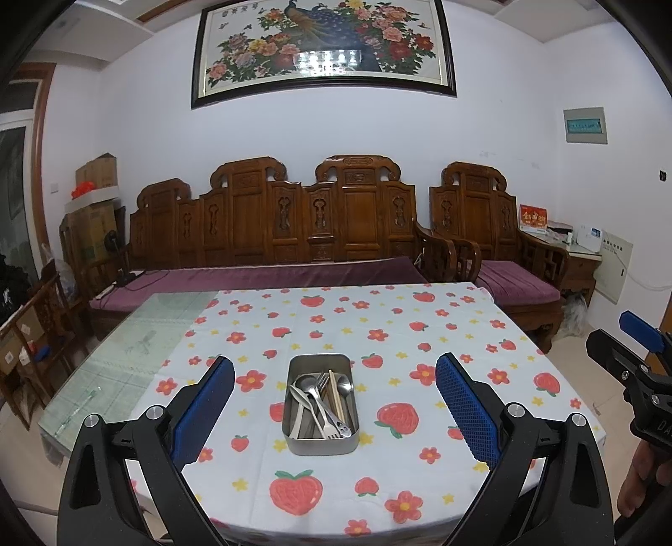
Measure how far the spot at (207, 245) and the spot at (172, 234) are from each other.
(A) 310 mm
(B) 182 mm
Answer: A
How far is the spot at (172, 234) from me, looking through this camera?
(A) 6403 mm
(B) 1540 mm
(C) 13056 mm
(D) 3141 mm
Answer: B
Under 3000 mm from the camera, the spot at (266, 220)?
(A) Yes
(B) No
Answer: A
Is the spot at (125, 345) farther from the camera than the spot at (207, 245)?
(A) No
(B) Yes
Answer: A
Using depth, how far is the spot at (339, 459) from the spot at (292, 339)?
(A) 568 mm
(B) 232 mm
(C) 363 mm
Answer: C
How far are the spot at (125, 345) and the spot at (266, 220) from each other?
(A) 793 mm
(B) 1127 mm
Answer: B
